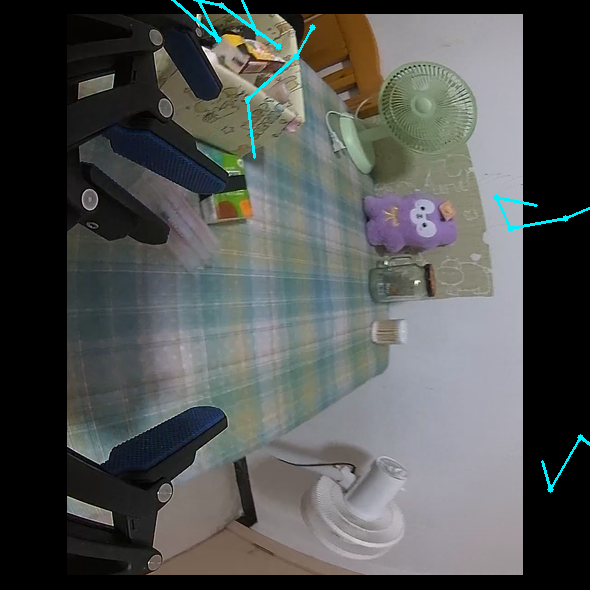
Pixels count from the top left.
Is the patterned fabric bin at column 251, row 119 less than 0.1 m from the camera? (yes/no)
no
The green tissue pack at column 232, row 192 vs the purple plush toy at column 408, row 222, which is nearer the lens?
green tissue pack
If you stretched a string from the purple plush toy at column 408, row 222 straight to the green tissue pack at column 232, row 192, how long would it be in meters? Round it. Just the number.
0.44
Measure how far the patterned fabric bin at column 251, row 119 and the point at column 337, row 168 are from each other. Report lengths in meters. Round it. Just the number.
0.34
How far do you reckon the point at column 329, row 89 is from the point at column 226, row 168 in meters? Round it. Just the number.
0.50
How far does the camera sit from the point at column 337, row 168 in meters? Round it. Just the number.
0.54
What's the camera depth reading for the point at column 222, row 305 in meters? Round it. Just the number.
0.29
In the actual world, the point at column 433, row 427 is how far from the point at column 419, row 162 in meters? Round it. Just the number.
0.71
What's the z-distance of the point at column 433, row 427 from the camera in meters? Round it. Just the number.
0.62
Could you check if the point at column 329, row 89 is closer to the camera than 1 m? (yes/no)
yes
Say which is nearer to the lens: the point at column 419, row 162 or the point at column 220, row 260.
point at column 220, row 260
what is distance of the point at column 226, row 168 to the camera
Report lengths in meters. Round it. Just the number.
0.27
